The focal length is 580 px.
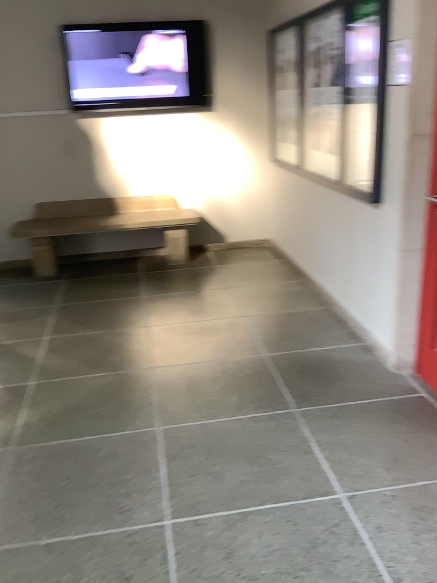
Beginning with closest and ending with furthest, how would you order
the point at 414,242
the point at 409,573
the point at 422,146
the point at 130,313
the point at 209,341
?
the point at 409,573, the point at 422,146, the point at 414,242, the point at 209,341, the point at 130,313

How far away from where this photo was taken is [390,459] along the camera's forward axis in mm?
2480

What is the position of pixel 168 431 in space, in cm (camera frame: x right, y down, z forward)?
(-24, 67, 279)

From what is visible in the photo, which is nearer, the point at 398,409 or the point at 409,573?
the point at 409,573

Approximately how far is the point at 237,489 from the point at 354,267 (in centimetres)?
186

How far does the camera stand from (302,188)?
4.70 m

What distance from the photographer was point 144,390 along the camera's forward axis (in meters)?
3.21

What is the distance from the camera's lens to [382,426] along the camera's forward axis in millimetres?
2734

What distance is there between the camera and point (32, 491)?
7.91ft

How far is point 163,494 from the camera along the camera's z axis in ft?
7.69

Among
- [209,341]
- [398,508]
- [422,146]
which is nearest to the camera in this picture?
[398,508]

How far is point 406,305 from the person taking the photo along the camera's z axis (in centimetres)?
307

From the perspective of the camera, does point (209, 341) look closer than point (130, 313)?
Yes

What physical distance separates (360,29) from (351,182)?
2.79 ft

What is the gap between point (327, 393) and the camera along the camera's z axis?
3061 millimetres

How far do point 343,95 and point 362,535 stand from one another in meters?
2.59

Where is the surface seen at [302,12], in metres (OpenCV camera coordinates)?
(0.61, -2.01, 4.29)

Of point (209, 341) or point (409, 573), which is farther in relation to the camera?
point (209, 341)

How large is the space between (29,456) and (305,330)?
194cm

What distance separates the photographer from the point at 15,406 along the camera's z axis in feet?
10.2

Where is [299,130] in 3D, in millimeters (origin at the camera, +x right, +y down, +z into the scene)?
(633, -1247, 4572)

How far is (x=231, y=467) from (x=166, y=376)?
0.97 meters

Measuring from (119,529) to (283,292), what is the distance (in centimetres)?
276
